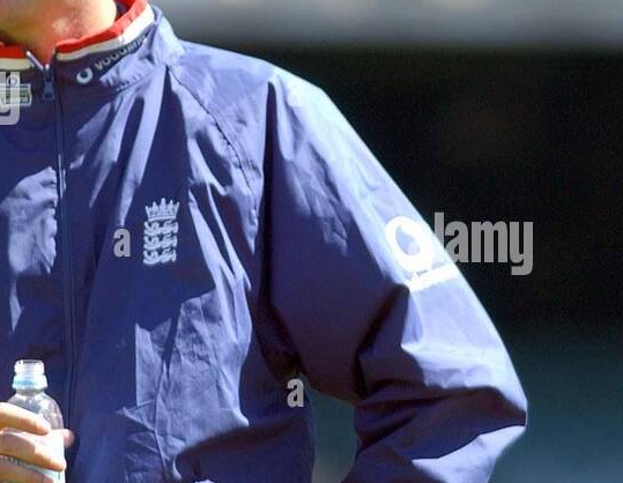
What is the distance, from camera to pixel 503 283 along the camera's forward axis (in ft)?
65.8

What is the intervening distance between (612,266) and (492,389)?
15.1 metres

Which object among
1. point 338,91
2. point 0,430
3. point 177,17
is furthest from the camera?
point 338,91

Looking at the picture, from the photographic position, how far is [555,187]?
19.5 m

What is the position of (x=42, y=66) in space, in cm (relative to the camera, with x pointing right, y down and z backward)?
(-29, -19, -494)

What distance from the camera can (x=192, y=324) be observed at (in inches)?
186

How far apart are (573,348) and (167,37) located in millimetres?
14733

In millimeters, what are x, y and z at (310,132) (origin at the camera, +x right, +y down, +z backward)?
(-1, -120, -4966)

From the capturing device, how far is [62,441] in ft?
15.0

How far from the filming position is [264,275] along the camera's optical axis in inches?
194

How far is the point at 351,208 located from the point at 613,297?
603 inches

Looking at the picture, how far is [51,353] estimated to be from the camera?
15.5 ft

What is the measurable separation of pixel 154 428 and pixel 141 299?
0.16 meters

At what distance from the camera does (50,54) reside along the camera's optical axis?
16.3 feet

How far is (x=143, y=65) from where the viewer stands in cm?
499

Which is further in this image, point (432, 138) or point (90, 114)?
point (432, 138)

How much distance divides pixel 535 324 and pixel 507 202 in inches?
39.4

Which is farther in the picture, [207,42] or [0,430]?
[207,42]

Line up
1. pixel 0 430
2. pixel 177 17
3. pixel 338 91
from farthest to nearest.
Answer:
pixel 338 91, pixel 177 17, pixel 0 430

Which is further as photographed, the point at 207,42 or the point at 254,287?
the point at 207,42

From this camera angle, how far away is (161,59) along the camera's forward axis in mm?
5024

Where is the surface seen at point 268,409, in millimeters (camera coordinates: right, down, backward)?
(-46, 180, -4823)

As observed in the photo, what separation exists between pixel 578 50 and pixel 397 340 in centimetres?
1174
